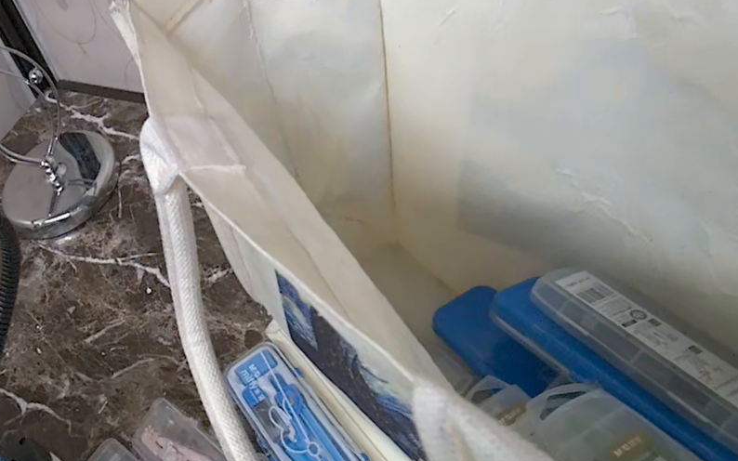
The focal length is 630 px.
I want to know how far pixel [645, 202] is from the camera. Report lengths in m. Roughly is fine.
Roughly 0.39 metres.
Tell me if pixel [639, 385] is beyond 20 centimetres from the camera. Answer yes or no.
yes
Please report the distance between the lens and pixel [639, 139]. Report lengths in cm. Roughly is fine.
Around 38 centimetres.
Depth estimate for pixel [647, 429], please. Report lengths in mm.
355 millimetres from the camera.
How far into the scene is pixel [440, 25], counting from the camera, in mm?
It's roughly 383 millimetres from the lens.
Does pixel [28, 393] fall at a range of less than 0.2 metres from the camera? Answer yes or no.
no
